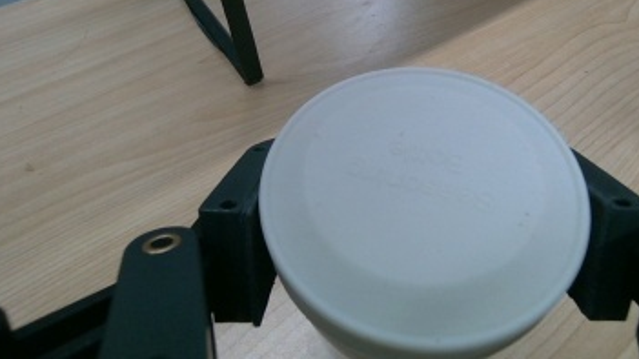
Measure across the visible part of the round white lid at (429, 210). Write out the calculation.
Physical span ≈ 6.4 cm
Edges: (261, 210), (588, 210)
Span in pixels = 588 - 261 = 327 px
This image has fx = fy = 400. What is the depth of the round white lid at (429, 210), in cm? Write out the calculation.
Depth = focal length × physical span / span in pixels = 400 × 6.4 / 327 = 7.8 cm
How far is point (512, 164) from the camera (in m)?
0.08
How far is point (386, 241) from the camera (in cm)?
7.3
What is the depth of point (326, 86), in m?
0.38
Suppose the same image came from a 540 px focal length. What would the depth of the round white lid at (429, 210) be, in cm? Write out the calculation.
Depth = focal length × physical span / span in pixels = 540 × 6.4 / 327 = 10.6 cm
